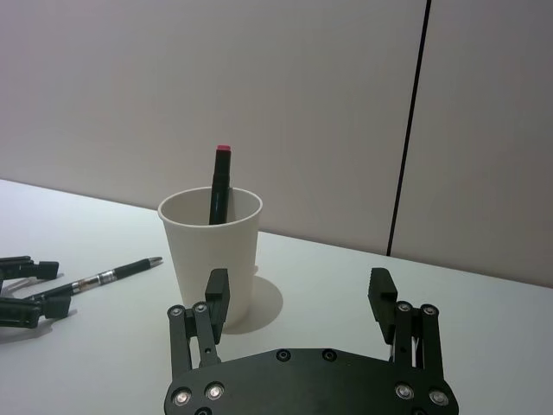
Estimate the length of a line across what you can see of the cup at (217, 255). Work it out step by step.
True size: about 7.1 cm
Edges: (170, 251), (255, 260)
Size in the image = sqrt((255 - 170)^2 + (260 - 251)^2) = 85 px
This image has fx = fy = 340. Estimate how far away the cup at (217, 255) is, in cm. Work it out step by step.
Depth = focal length * true size / size in the image = 340 * 7.1 / 85 = 28.4 cm
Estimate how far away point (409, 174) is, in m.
0.390
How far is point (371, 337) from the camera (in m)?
0.304
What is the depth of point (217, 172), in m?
0.315
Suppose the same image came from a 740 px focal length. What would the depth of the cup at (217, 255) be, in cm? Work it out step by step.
Depth = focal length * true size / size in the image = 740 * 7.1 / 85 = 61.8 cm
